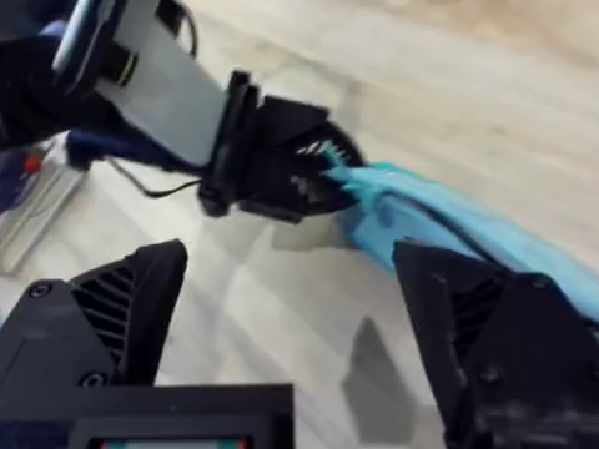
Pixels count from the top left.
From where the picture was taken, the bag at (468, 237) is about 12.4 inches away.
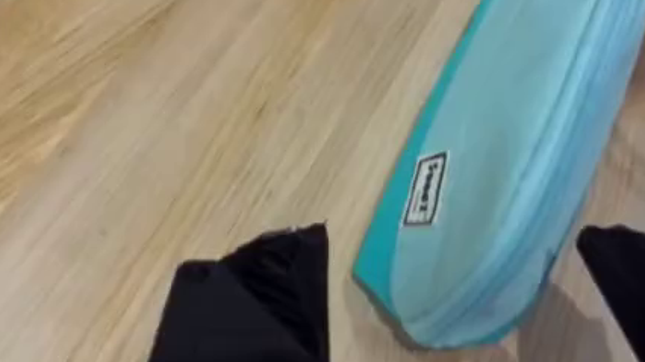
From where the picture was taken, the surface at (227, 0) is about 13.1 inches away.
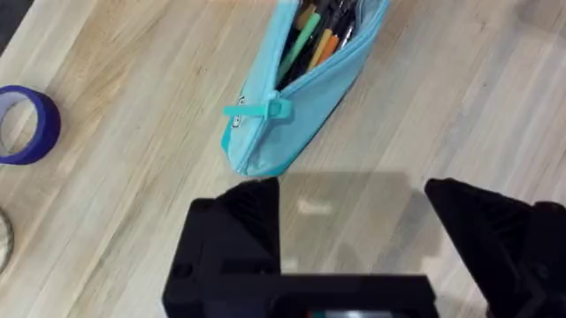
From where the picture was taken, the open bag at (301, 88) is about 11.4 inches away.
